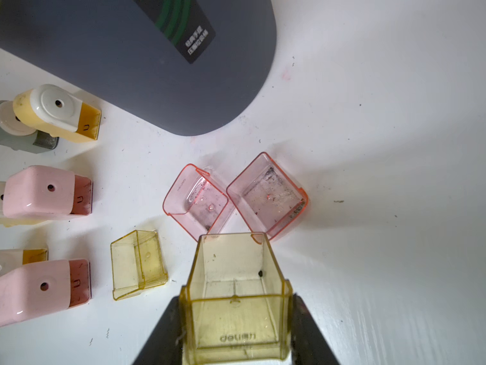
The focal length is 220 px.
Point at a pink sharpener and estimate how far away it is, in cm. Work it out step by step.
Pixel: (43, 288)
Edge pixels: (32, 263), (46, 314)
Size in the image = √((46 − 32)² + (314 − 263)²) = 53 px
Real size ≈ 5.5 cm
Distance = focal length × real size / size in the image = 220 × 5.5 / 53 = 22.8 cm
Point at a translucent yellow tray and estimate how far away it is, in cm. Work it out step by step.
Pixel: (138, 267)
Edge pixels: (112, 268), (161, 256)
Size in the image = √((161 − 112)² + (268 − 256)²) = 50 px
Real size ≈ 6.2 cm
Distance = focal length × real size / size in the image = 220 × 6.2 / 50 = 27.3 cm
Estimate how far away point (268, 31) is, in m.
0.212
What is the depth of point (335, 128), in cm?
19.9
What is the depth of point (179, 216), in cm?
25.0
